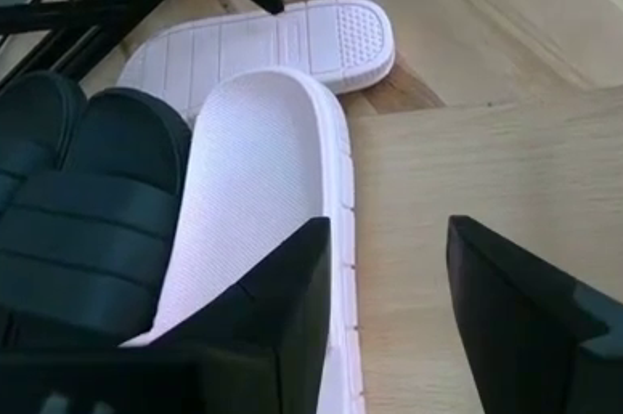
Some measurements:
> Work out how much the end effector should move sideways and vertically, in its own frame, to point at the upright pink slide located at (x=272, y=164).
4.3 cm left, 3.2 cm down
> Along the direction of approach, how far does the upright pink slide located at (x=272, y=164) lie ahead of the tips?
~11.7 cm
